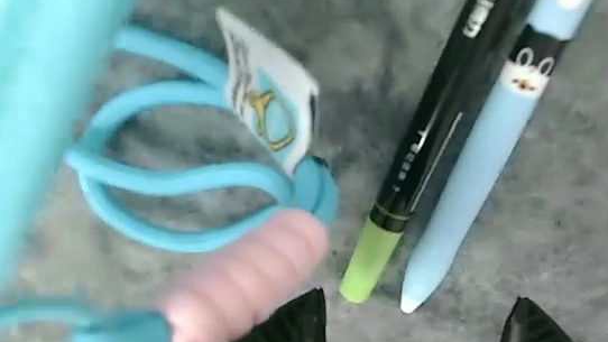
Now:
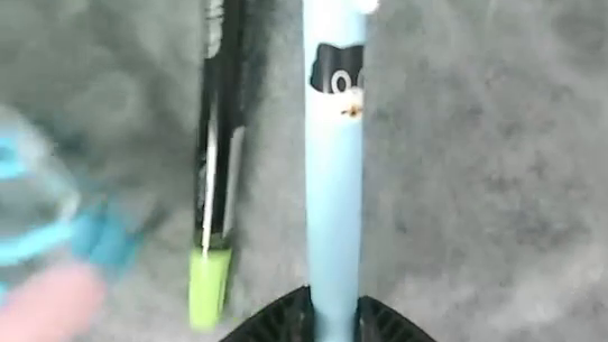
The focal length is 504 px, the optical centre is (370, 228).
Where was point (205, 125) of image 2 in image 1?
[433, 99]
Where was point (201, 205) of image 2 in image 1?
[395, 175]
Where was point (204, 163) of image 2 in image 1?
[420, 136]
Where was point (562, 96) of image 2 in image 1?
out of view
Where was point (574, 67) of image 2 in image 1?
out of view
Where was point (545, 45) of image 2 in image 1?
out of view
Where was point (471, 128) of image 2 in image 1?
out of view
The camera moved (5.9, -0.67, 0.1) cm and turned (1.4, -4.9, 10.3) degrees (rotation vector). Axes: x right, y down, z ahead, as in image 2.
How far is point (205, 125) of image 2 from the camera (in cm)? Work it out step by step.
Match in image 1: (433, 99)
Lens distortion: small
Without the rotation = (433, 99) rotated by (-1.4, 4.9, -10.3) degrees = (453, 97)
Parallax in x = 453 - 205 = 248 px
Pixels from centre = 453 - 370 = 83 px
Depth = (focal length · move right - pixels from centre · move ahead) / parallax = (504 · 5.9 - 83 · 0.1) / 248 = (2973.6 - 8.3) / 248 = 2965.3 / 248 = 12.0 cm
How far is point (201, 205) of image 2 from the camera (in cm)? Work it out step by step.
Match in image 1: (395, 175)
Lens distortion: small
Without the rotation = (395, 175) rotated by (-1.4, 4.9, -10.3) degrees = (429, 180)
Parallax in x = 429 - 201 = 228 px
Pixels from centre = 429 - 370 = 59 px
Depth = (focal length · move right - pixels from centre · move ahead) / parallax = (504 · 5.9 - 59 · 0.1) / 228 = (2973.6 - 5.9) / 228 = 2967.7 / 228 = 13.0 cm
